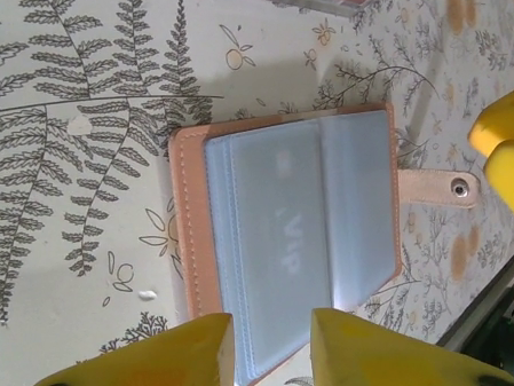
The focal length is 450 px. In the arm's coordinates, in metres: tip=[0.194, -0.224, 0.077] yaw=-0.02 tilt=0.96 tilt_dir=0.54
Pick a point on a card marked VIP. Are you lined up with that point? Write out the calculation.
Card marked VIP: pixel (290, 231)
Spot straight below the gripper: (111, 284)
Offset right in the image ≈ 0.074 m
Offset up in the image ≈ 0.008 m
Image right, in the arm's axes = (cos(yaw), sin(yaw)) = (cos(-0.02), sin(-0.02)) = (1.000, -0.020)
Image up, in the arm's axes = (-sin(yaw), cos(yaw)) = (0.020, 1.000)
Move = offset right · image right + offset up · image up = 0.074 · (1.000, -0.020) + 0.008 · (0.020, 1.000) = (0.074, 0.007) m
Goal = tip + move = (0.194, -0.224) + (0.074, 0.007) = (0.268, -0.217) m
Distance to move = √(0.074² + 0.007²) = 0.074 m
Lined up (within 0.02 m)? 0.074 ≥ 0.02, so no
